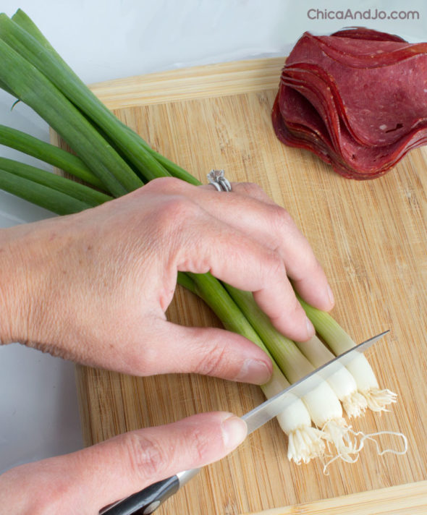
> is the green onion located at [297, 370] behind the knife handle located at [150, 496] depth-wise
Yep
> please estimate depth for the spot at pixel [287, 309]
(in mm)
353mm
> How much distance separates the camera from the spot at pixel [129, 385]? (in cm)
37.6cm
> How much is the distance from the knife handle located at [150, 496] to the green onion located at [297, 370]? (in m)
0.095m
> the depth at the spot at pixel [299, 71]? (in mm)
413mm
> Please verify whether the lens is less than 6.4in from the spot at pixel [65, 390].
Nope
